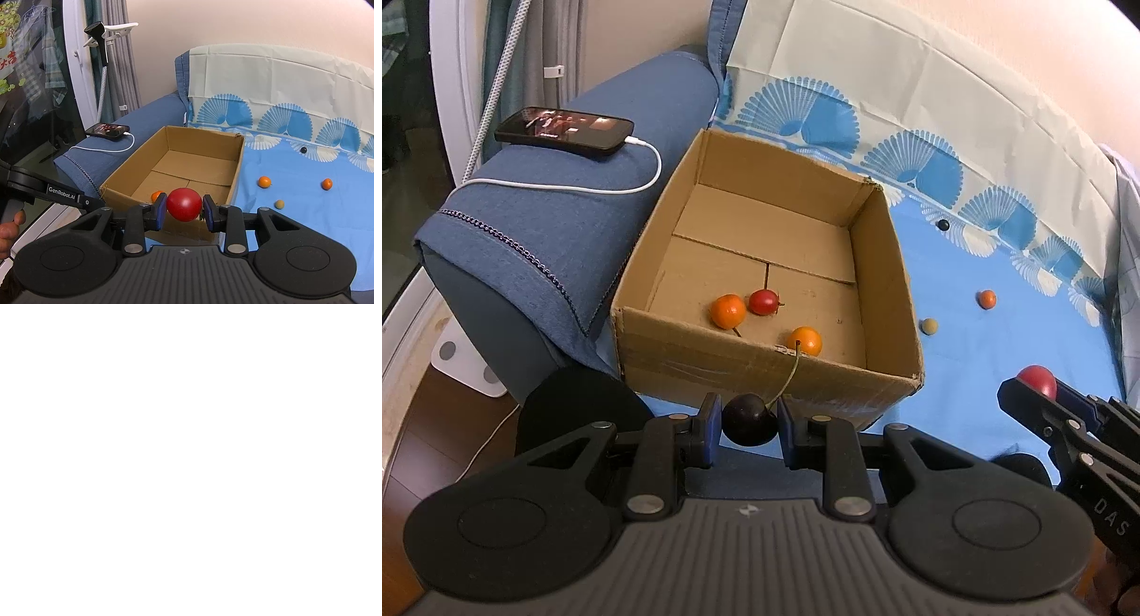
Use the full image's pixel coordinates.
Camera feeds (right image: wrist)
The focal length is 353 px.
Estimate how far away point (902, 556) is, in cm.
4.5
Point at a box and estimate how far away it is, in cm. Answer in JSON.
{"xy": [761, 374], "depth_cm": 29.9}
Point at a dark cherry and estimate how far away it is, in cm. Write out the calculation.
Location: (749, 420)
Opposite edges: (728, 438), (766, 406)
Span in the image = √((766 − 728)² + (438 − 406)²) = 50 px
True span ≈ 2.0 cm
Distance from the camera = focal length × true span ÷ span in the image = 353 × 2.0 ÷ 50 = 14.1 cm
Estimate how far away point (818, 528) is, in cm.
5.4
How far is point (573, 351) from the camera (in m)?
0.28
